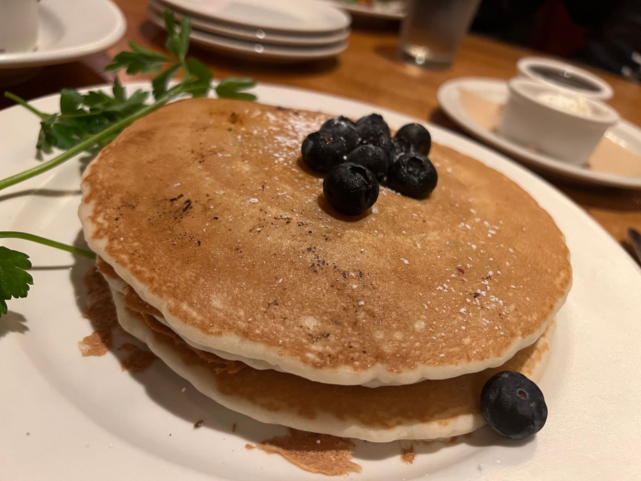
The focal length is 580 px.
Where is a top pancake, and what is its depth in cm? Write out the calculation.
Position in the image: (314, 260)
Edges: (83, 191), (556, 310)
Span in pixels = sqrt((556 - 83)**2 + (310 - 191)**2) = 488 px
Actual span ~ 14.1 cm
Depth = focal length * actual span / span in pixels = 580 * 14.1 / 488 = 16.8 cm
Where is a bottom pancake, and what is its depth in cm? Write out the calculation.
Position in the image: (333, 401)
Edges: (121, 324), (538, 378)
Span in pixels = sqrt((538 - 121)**2 + (378 - 324)**2) = 420 px
Actual span ~ 11.9 cm
Depth = focal length * actual span / span in pixels = 580 * 11.9 / 420 = 16.4 cm
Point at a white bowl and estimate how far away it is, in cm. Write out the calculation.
Position in the image: (554, 120)
Edges: (505, 108), (602, 133)
Span in pixels = sqrt((602 - 505)**2 + (133 - 108)**2) = 100 px
Actual span ~ 5.5 cm
Depth = focal length * actual span / span in pixels = 580 * 5.5 / 100 = 31.9 cm
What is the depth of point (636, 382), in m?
0.18
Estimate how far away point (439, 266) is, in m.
0.17
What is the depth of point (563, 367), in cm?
18.2
